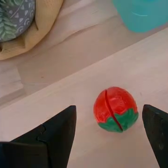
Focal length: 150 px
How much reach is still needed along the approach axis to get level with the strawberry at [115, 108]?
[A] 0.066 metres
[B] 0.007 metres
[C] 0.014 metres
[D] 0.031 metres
D
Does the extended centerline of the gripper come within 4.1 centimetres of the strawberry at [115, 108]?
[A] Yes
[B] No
A
